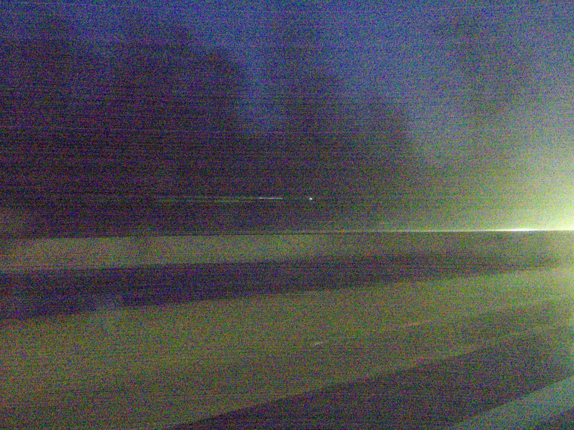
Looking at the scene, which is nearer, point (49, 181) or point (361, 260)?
point (361, 260)

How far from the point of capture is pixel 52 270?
3953mm

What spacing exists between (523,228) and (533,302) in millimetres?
3600

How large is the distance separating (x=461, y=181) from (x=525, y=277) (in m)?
54.2

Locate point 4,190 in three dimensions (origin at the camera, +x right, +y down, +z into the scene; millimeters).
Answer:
(-19681, -1636, 26147)

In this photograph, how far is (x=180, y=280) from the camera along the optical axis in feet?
14.8

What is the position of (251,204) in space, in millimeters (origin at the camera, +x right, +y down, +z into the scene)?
(-4247, -1260, 43105)

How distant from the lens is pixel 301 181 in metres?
37.8

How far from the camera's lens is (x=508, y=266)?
560 centimetres

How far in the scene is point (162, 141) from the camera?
31381mm

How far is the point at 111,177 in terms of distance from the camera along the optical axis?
98.9 feet

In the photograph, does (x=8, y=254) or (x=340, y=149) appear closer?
(x=8, y=254)

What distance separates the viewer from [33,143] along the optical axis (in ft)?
94.7

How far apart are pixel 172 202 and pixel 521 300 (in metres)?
31.3

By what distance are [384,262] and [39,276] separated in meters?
4.72

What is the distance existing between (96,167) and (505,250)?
29580 millimetres

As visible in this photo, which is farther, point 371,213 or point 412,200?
point 412,200

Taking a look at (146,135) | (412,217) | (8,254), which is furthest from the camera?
(412,217)

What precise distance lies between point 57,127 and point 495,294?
26614 millimetres

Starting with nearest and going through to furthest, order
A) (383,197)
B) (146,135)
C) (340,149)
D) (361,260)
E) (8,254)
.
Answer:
(8,254) < (361,260) < (146,135) < (340,149) < (383,197)

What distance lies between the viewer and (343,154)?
121 ft

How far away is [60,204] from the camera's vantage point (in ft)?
82.2

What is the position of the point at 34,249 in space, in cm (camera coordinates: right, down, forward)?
(-263, 35, 389)
